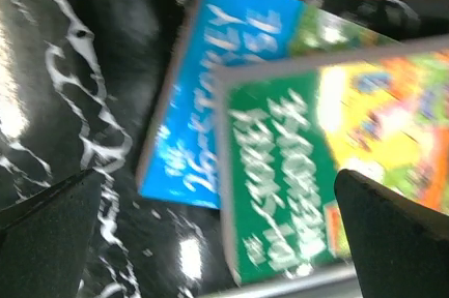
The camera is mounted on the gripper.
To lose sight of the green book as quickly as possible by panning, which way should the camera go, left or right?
left

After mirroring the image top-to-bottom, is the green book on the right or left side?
right

